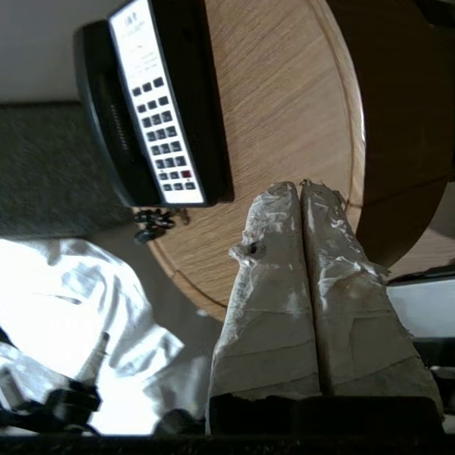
The handset width?

0.045 m

If you measured the handset with a tape, what would you get along its longest side?

0.192 m

